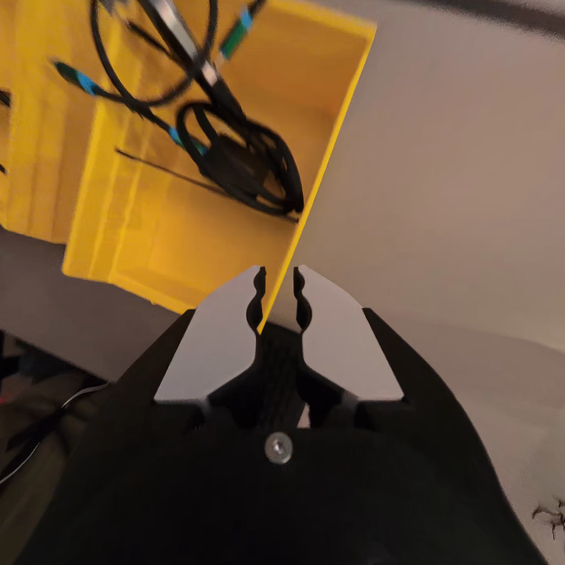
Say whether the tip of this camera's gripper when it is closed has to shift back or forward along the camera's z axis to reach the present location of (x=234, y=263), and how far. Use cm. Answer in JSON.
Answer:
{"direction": "forward", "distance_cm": 17.5}

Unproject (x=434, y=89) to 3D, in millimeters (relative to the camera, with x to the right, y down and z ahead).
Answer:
(166, -211, 259)

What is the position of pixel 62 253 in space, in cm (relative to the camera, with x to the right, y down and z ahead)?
(-33.5, -4.4, 36.1)

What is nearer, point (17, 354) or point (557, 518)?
point (557, 518)

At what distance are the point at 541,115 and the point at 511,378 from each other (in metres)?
0.29

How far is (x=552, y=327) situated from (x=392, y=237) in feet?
0.68

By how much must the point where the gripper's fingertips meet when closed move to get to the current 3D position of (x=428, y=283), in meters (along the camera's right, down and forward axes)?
(0.178, 0.008, 0.141)

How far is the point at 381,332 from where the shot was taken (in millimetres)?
84

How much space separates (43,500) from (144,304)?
29.8 cm

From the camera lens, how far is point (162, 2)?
0.16 m

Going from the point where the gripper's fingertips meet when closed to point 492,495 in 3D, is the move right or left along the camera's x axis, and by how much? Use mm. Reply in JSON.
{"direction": "right", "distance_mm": 43}

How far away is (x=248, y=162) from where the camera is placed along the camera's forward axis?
24.4 cm

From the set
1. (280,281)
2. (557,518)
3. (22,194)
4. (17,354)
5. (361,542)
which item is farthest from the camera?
(17,354)

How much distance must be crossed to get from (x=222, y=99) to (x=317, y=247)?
17.7 centimetres

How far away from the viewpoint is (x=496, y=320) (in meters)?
0.28

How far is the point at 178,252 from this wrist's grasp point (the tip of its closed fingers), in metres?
0.24

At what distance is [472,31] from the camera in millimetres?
246

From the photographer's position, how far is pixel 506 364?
28.4 cm

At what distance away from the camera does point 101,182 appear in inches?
9.43

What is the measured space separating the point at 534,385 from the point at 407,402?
1.171 feet

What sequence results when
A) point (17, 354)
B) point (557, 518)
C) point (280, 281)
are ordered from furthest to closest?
1. point (17, 354)
2. point (557, 518)
3. point (280, 281)

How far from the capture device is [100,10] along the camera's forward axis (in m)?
0.21

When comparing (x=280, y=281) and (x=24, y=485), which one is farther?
(x=24, y=485)

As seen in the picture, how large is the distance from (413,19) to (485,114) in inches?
5.00

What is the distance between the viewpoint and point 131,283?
29.3cm

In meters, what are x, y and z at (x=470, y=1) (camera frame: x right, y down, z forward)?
(0.192, -0.288, 0.243)

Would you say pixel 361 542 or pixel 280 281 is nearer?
pixel 361 542
